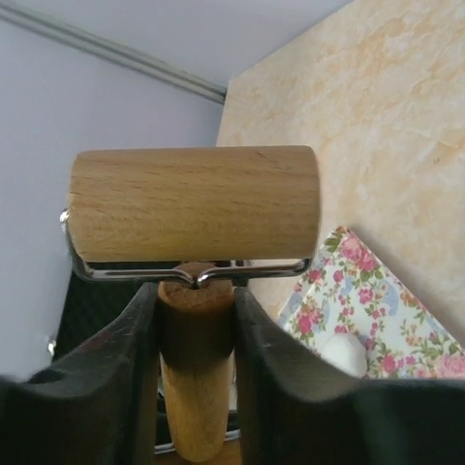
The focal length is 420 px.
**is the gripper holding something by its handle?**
yes, the dark gripper fingers are closed around a wooden handle.

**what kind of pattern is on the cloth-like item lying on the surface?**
it has a floral print with pink flowers and green leaves.

**Looking at this photo, what's the depth of the roller @ (191, 214)? No need to be exact. Spell it out.**
ten centimetres

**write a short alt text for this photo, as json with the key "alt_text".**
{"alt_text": "a robot gripper holding a small wooden roller above a beige marbled surface"}

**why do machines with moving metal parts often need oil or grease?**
it cuts down the friction between the parts so they wear less and stay cooler.

